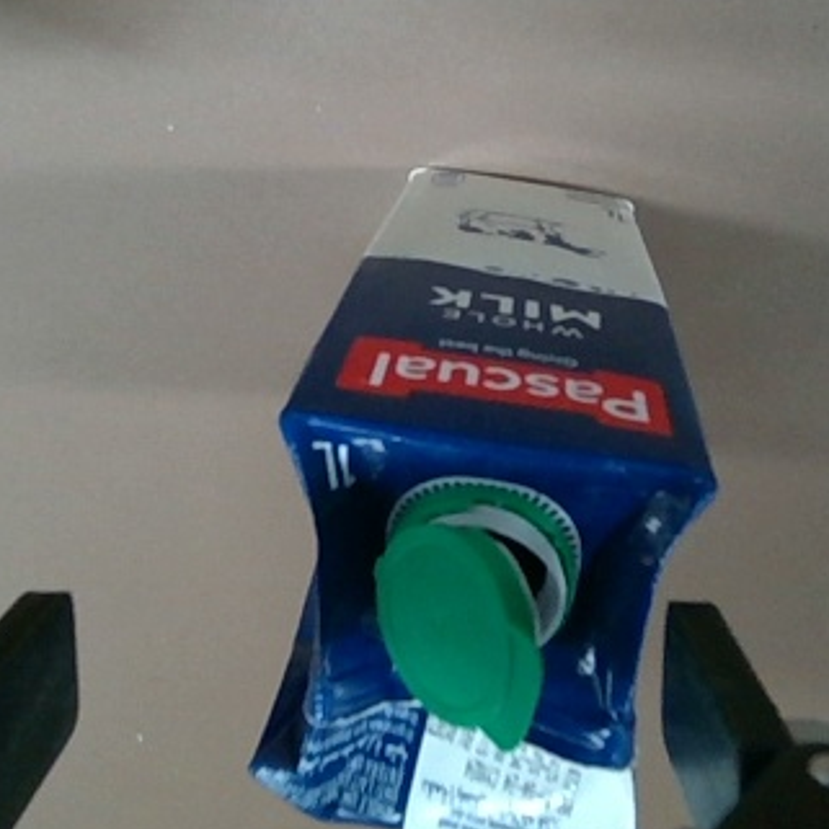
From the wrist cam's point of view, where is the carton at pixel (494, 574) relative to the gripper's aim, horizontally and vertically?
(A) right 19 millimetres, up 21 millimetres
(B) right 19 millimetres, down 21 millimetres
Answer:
A
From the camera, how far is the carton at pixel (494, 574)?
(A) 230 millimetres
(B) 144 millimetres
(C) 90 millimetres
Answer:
B
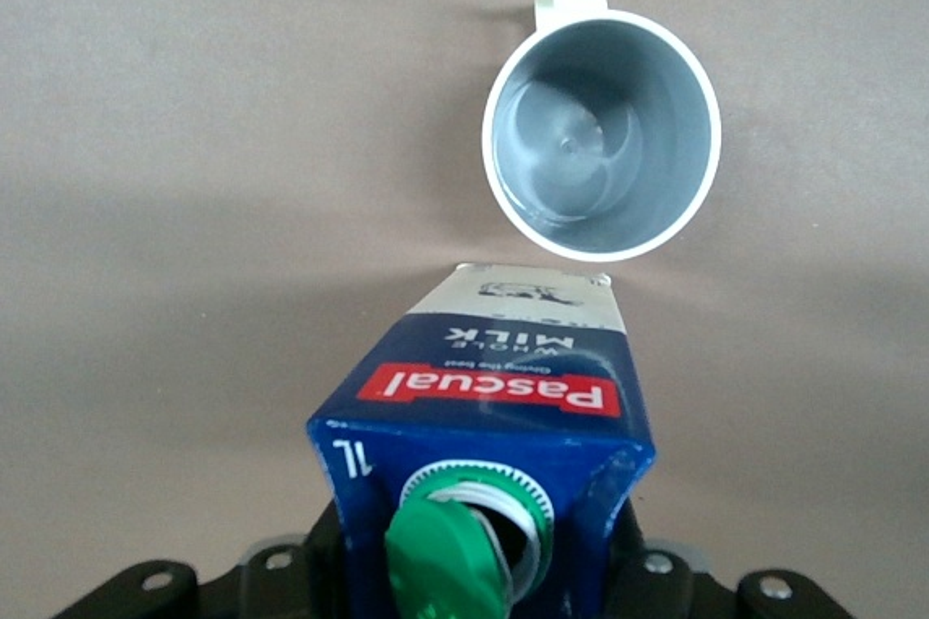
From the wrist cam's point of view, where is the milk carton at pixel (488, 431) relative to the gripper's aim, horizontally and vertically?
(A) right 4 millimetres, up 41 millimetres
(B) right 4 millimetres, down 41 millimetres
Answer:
A
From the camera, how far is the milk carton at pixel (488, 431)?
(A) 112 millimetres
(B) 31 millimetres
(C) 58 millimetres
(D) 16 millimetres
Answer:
A
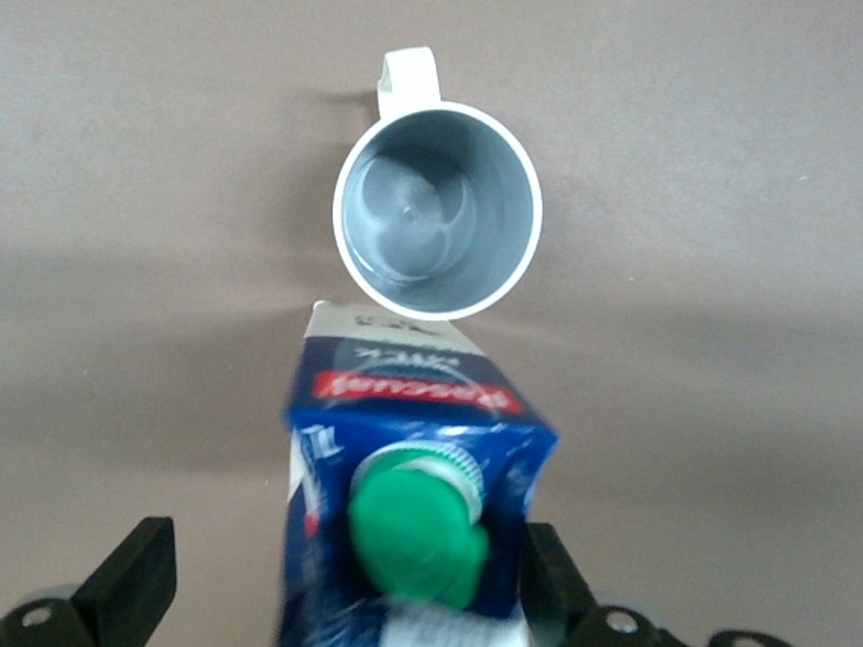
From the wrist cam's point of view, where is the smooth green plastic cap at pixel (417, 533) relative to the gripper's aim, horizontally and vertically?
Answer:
Right 18 millimetres, up 18 millimetres.
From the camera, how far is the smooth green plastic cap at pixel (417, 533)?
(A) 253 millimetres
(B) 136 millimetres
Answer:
B
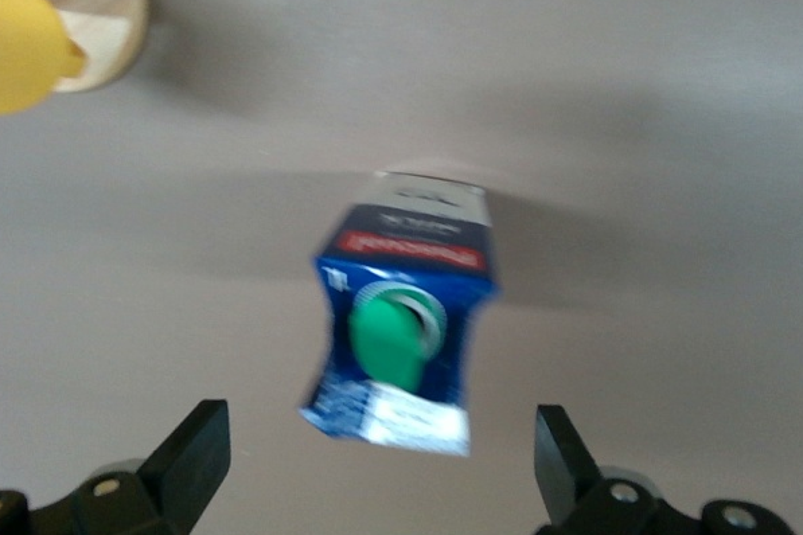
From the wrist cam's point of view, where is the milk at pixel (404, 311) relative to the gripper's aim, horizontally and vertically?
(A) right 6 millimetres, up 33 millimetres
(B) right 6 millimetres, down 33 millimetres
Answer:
A
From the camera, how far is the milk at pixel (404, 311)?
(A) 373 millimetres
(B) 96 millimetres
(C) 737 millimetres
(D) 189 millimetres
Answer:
D
